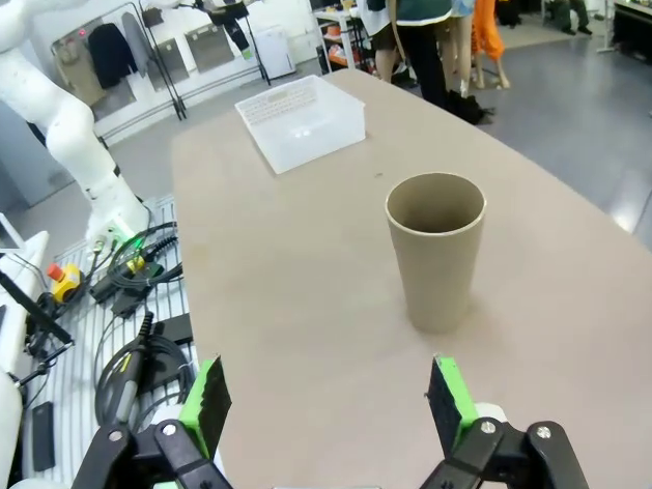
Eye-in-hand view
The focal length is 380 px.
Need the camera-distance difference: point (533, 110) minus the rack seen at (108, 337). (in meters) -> 1.60 m.
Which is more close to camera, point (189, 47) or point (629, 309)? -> Point (629, 309).
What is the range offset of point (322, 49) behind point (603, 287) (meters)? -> 2.83 m.
